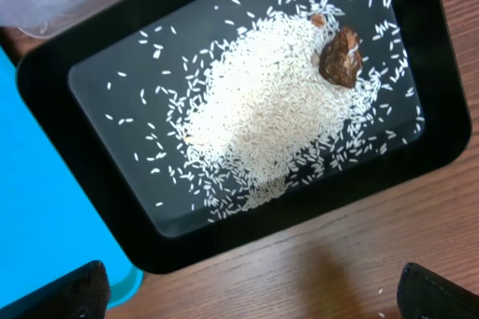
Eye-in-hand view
breadth of the small brown food scrap at (341, 62) (m): 0.029
estimated depth of the black tray at (166, 241) (m): 0.275
estimated depth of the small brown food scrap at (341, 62) (m): 0.199
